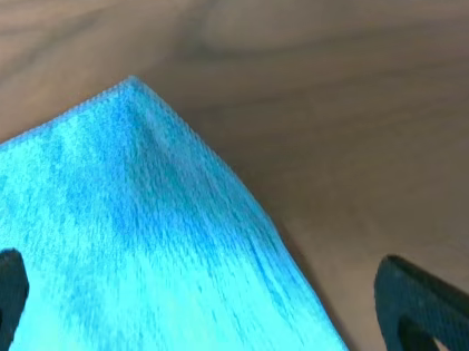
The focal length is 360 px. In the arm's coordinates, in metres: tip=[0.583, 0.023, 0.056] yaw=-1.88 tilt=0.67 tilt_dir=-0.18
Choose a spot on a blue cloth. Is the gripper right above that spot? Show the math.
Blue cloth: pixel (137, 226)
Where the gripper would land: (211, 263)
Gap right in the image ~ -0.032 m
Gap up in the image ~ 0.015 m
Image right, in the arm's axes = (cos(yaw), sin(yaw)) = (cos(-1.88), sin(-1.88)) = (-0.304, -0.953)
Image up, in the arm's axes = (-sin(yaw), cos(yaw)) = (0.953, -0.304)
Move = gap right * image right + gap up * image up = -0.032 * (-0.304, -0.953) + 0.015 * (0.953, -0.304) = (0.024, 0.026) m
Target = tip + move = (0.583, 0.023) + (0.024, 0.026) = (0.607, 0.049) m
Distance to move = sqrt(0.024**2 + 0.026**2) = 0.035 m
Lined up (within 0.02 m)? 0.035 >= 0.02, so no
